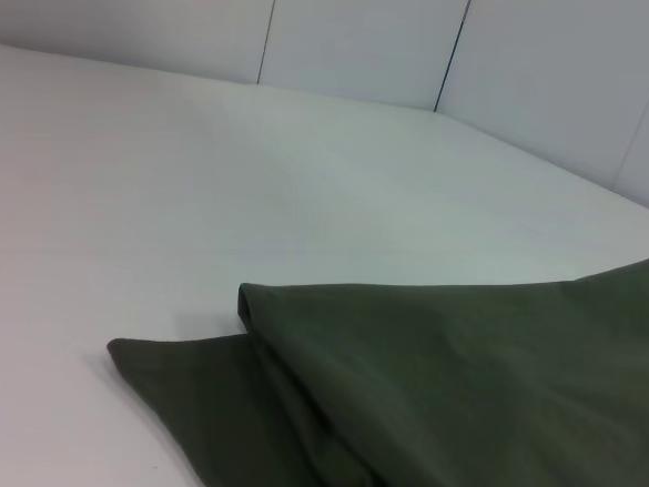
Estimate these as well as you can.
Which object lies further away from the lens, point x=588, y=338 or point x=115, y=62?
Point x=115, y=62
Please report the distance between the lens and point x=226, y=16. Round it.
99 cm
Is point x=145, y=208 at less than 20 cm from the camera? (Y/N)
N
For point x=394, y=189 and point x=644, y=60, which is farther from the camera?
Point x=644, y=60
